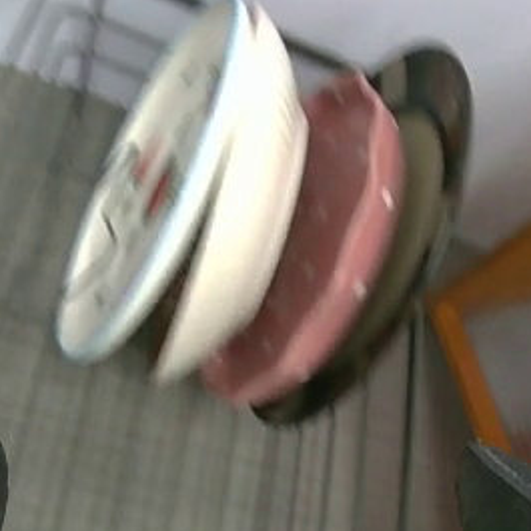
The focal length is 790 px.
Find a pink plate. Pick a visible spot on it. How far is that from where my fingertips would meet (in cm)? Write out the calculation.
Where the fingertips would meet: at (226, 460), depth ≈ 14.9 cm
Pink plate: at (351, 187), depth ≈ 37.1 cm
Forward = object depth − fingertip depth = 37.1 − 14.9 = 22.2 cm
Right of the fingertips ≈ 5.5 cm
Down from the fingertips ≈ -10.2 cm
Distance = √(forward² + right² + down²) = √(22.2² + 5.5² + (-10.2)²) = 25.0 cm
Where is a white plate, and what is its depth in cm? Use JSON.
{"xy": [121, 287], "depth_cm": 38.7}
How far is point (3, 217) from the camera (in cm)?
49.7
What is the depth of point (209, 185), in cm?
34.2
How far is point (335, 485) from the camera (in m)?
0.52
